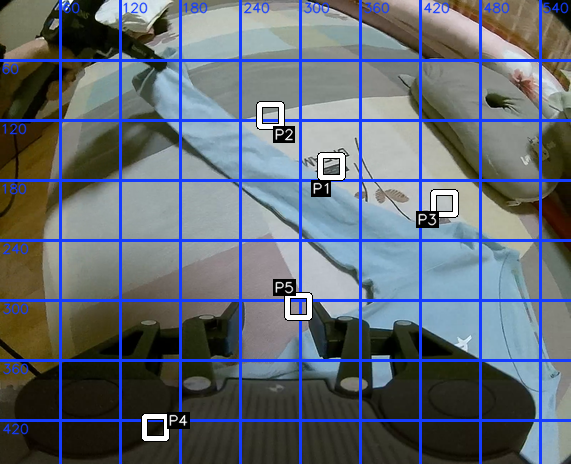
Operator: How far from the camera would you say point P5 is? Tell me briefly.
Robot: The camera is separated from point P5 by 23.5 cm.
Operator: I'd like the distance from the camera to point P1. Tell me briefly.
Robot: Measured from the camera, point P1 is 30.5 cm away.
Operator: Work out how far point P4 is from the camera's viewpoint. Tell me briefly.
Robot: The range from the camera to point P4 is 4.0 cm.
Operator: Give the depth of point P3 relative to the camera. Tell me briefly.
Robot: The estimated depth of point P3 from the camera is 28.9 cm.
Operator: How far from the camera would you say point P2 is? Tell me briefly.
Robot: Measured from the camera, point P2 is 34.8 cm away.
